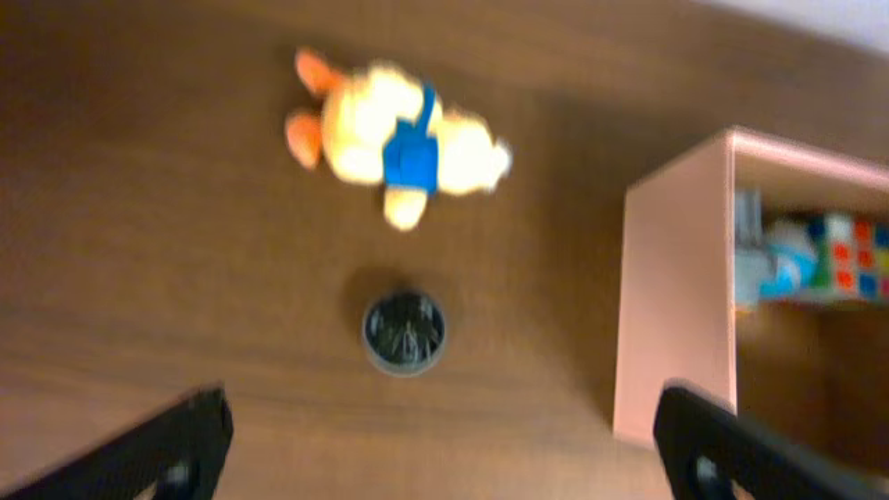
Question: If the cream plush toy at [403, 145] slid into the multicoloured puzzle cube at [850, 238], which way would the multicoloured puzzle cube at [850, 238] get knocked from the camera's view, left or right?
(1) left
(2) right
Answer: (2)

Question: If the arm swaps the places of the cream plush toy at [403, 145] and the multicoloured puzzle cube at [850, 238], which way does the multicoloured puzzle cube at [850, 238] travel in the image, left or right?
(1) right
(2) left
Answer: (2)

